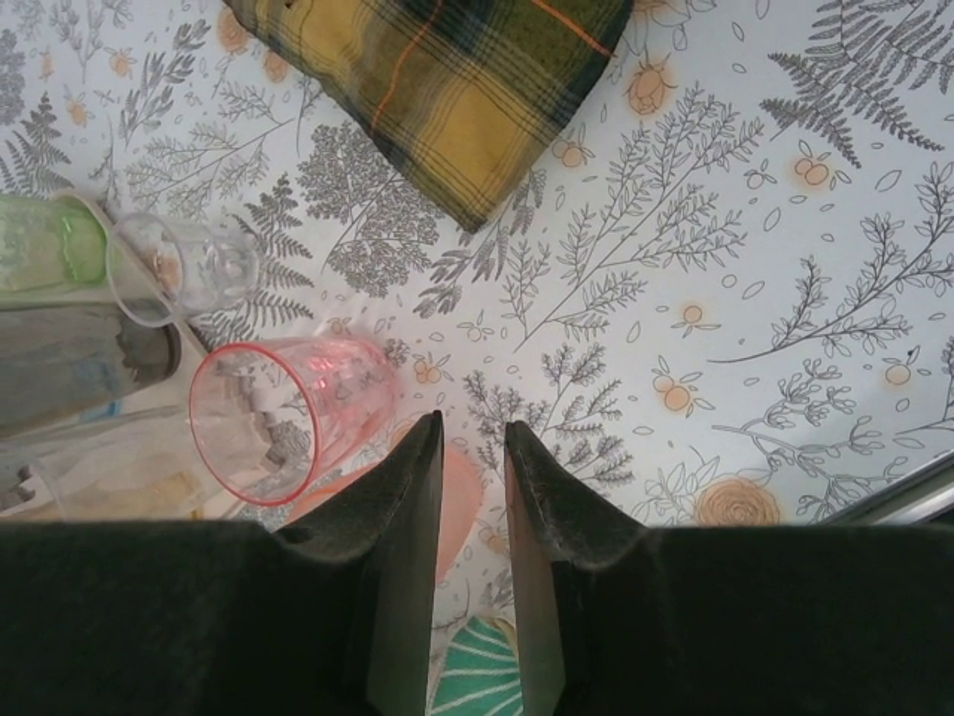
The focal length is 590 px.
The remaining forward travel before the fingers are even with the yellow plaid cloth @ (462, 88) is 7.8 in.
